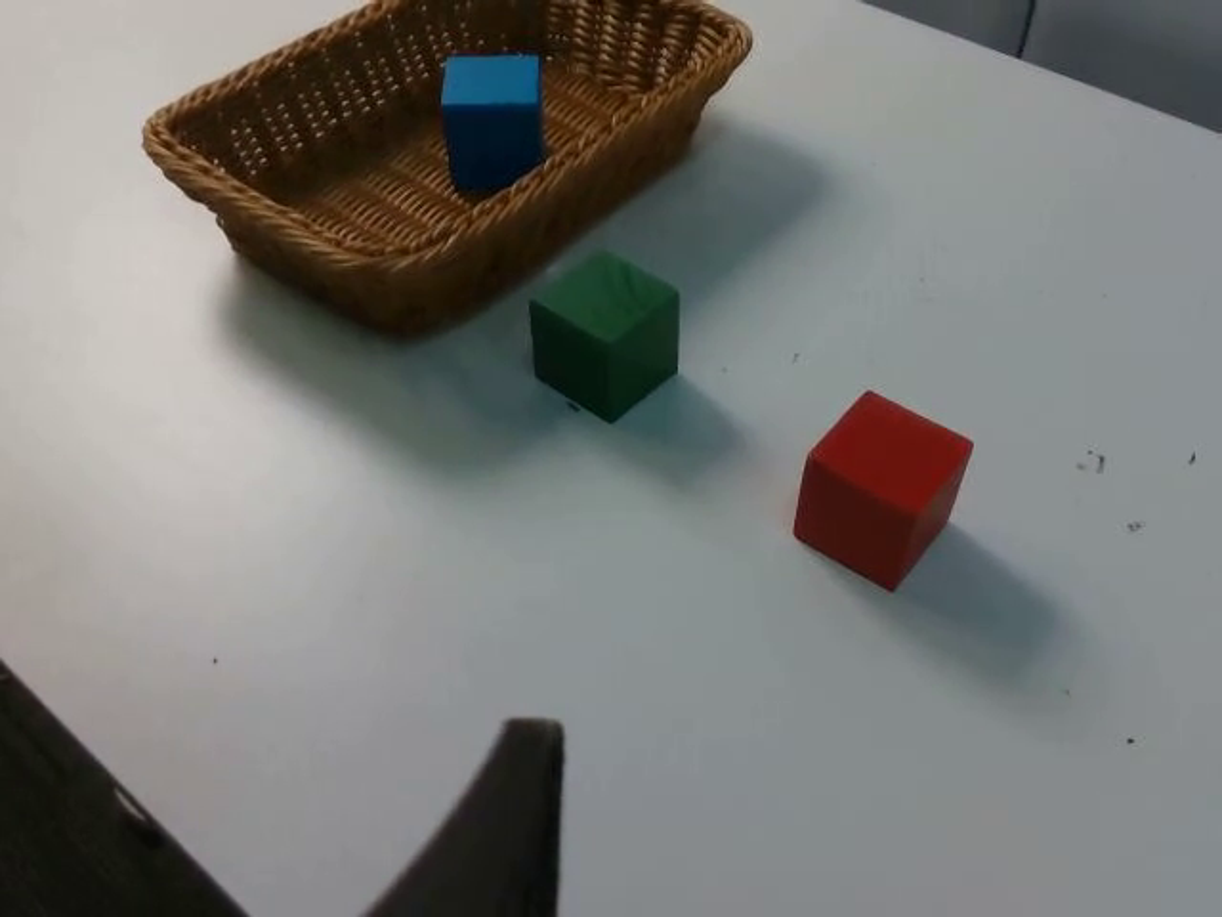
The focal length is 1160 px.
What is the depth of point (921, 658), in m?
0.46
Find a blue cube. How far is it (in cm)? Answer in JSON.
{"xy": [491, 121], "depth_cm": 60.8}
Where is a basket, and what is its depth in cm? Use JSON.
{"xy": [361, 268], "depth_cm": 50.7}
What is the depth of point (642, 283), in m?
0.53
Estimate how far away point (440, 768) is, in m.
0.43
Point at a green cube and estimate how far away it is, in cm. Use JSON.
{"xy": [606, 333], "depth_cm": 50.6}
